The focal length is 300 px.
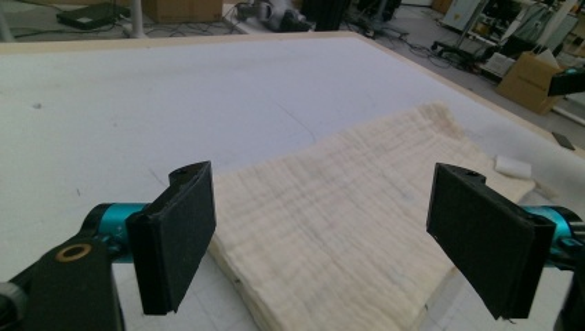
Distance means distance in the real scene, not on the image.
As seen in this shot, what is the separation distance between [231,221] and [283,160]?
68 mm

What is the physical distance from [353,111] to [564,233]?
279 mm

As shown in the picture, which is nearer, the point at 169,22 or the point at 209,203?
the point at 209,203

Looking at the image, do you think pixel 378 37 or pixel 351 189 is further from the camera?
pixel 378 37

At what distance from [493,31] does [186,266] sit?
4640mm

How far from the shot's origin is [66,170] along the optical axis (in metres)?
0.185

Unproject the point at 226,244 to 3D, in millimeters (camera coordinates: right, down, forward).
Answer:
(-36, 45, 167)

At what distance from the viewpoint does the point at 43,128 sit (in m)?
0.206

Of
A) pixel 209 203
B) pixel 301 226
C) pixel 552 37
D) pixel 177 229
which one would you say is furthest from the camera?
pixel 552 37

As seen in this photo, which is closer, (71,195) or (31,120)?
(71,195)

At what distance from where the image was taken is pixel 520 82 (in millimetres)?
2575

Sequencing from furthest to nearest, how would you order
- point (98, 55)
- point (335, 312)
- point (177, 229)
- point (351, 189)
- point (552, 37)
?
1. point (552, 37)
2. point (98, 55)
3. point (351, 189)
4. point (335, 312)
5. point (177, 229)

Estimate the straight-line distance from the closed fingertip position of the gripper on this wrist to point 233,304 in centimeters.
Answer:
8.2

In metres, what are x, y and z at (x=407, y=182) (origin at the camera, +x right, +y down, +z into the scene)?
(0.100, 0.016, 0.256)

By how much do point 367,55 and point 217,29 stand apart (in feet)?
6.683

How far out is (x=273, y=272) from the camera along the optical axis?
165 mm

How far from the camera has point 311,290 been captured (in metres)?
0.162

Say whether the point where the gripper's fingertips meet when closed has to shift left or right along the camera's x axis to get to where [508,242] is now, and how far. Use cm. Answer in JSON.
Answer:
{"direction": "right", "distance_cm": 3.7}

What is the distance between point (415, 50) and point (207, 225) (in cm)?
360.5

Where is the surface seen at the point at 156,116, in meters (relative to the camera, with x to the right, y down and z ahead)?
(-0.112, -0.040, 0.246)

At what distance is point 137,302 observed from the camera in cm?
13.7

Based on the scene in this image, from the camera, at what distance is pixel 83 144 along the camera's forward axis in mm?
205

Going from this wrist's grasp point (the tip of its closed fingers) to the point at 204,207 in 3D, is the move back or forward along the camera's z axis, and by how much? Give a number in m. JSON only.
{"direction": "back", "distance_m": 0.022}

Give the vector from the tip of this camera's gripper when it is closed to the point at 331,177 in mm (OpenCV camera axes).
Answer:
(21, 3, 124)

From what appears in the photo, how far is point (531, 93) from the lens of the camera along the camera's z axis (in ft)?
8.330

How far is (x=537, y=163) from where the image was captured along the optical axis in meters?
0.346

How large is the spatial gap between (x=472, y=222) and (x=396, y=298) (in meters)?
0.112
